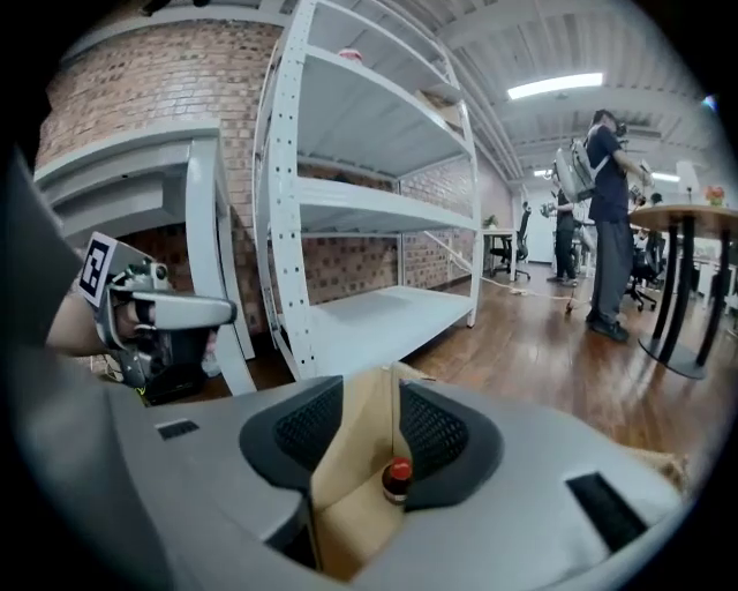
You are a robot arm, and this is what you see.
**depth of point (407, 238)
Report lengths in metres. Roughly is fine.**
1.38 metres

**What's the depth of point (529, 321) in this frame (metres)? Roughly is fine.**
0.93 metres

**Can you tell how far point (293, 281) is from the camera (metres)? Roughly is fine.**
0.30 metres

